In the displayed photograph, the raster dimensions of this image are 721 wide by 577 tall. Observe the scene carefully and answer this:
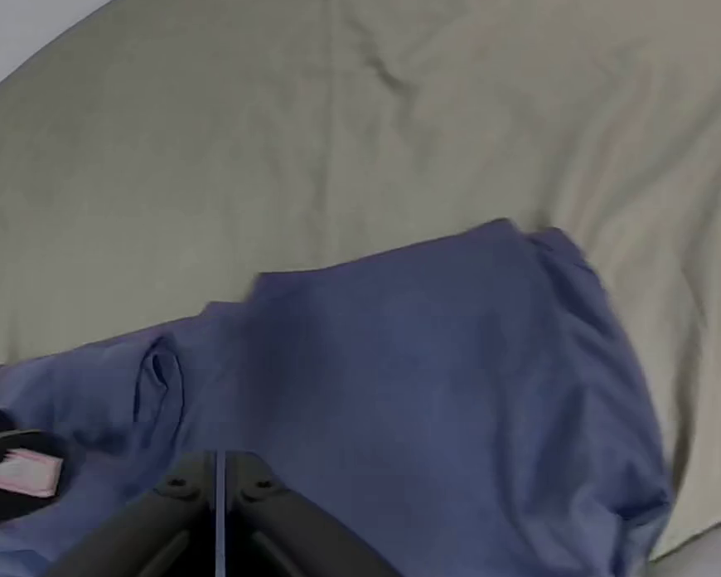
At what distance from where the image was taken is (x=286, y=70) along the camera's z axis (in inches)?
16.65

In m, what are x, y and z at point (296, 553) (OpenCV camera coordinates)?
(-0.008, 0.043, 0.069)

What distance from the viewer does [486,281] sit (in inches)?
9.10

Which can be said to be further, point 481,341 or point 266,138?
point 266,138

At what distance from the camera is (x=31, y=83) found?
735mm

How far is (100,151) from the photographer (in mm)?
460

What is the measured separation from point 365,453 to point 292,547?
5.56 inches

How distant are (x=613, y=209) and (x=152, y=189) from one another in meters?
0.366

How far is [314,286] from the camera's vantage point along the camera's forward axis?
0.266 meters

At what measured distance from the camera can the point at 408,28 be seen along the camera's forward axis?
40.4 centimetres

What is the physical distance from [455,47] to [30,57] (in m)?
1.080

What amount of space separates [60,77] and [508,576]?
0.927 meters

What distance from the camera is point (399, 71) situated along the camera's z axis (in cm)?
37.3

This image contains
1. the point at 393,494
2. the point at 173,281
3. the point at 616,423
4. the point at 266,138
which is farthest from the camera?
the point at 266,138

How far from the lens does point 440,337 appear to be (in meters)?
0.225

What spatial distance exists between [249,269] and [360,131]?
0.137 meters

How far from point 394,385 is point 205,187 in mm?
242

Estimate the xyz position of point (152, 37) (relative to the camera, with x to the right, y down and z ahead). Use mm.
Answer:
(-295, -386, 599)

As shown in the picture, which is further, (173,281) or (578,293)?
(173,281)

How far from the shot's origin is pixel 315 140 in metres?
0.358

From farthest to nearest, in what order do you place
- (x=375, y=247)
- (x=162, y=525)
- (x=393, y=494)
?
(x=375, y=247)
(x=393, y=494)
(x=162, y=525)

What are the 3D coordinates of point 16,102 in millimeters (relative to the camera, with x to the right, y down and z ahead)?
(-660, -378, 706)
